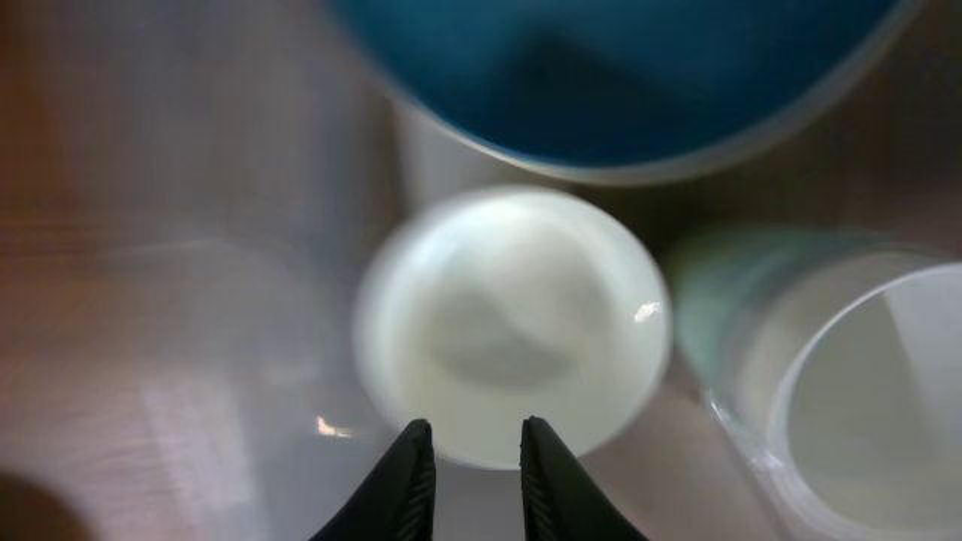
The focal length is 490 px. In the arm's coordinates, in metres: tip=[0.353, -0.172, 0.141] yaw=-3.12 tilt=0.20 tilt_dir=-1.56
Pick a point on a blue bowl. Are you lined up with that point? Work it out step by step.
Blue bowl: at (582, 83)
Where the gripper would land: (479, 265)
Offset right in the image ≈ 0.041 m
Offset up in the image ≈ 0.081 m
Image right, in the arm's axes = (cos(yaw), sin(yaw)) = (cos(-3.12), sin(-3.12)) = (-1.000, -0.022)
Image up, in the arm's axes = (-sin(yaw), cos(yaw)) = (0.022, -1.000)
Move = offset right × image right + offset up × image up = 0.041 × (-1.000, -0.022) + 0.081 × (0.022, -1.000) = (-0.039, -0.082) m
Target = tip + move = (0.353, -0.172) + (-0.039, -0.082) = (0.314, -0.254) m
Length of the move = √((-0.039)² + (-0.082)²) = 0.091 m
Lined up (within 0.02 m)? 0.091 ≥ 0.02, so no
